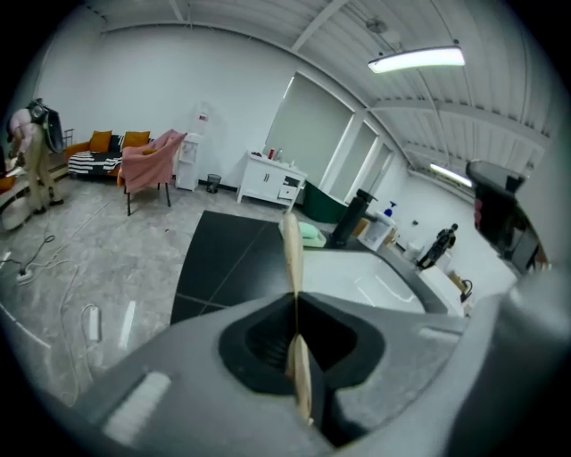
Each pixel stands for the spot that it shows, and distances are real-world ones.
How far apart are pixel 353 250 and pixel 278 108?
8.226 ft

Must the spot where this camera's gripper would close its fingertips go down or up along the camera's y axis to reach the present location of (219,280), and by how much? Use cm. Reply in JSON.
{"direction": "down", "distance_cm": 2.2}

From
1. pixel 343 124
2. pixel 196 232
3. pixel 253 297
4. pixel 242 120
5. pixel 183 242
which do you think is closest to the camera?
pixel 253 297

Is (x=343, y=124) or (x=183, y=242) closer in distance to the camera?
(x=183, y=242)

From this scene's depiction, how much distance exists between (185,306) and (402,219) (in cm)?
543.1

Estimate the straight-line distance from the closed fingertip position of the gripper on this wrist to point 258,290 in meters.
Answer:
0.10

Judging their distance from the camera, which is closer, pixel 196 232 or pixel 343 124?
pixel 196 232

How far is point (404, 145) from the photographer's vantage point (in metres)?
2.62

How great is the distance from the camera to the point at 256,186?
1.96 m

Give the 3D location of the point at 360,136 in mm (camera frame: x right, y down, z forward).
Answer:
(1628, -2106, 2563)

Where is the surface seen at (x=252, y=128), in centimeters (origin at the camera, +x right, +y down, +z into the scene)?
(-60.9, -158.5, 183.2)

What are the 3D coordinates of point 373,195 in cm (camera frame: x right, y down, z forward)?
(243.2, -94.4, 354.2)

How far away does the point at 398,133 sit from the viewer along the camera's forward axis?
2.38 m

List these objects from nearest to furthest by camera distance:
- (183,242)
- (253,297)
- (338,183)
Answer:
(253,297)
(183,242)
(338,183)

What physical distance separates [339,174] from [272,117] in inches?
75.27

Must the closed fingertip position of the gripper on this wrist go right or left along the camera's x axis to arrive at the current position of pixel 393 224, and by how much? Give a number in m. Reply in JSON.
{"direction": "right", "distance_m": 0.365}

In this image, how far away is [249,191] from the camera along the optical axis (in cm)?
196.5

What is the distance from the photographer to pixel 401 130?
225.9cm

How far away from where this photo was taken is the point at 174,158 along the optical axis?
148.6cm

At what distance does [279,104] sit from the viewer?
1.76 metres

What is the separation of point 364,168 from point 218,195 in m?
3.36

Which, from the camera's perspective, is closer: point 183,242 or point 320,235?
point 320,235

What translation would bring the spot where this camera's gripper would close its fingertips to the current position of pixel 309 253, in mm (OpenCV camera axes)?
(38, 9, 212)

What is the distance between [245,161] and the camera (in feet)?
6.85

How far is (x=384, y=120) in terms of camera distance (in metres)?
2.14

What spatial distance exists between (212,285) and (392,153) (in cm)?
468.0

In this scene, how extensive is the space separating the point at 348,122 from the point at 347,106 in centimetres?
34.2
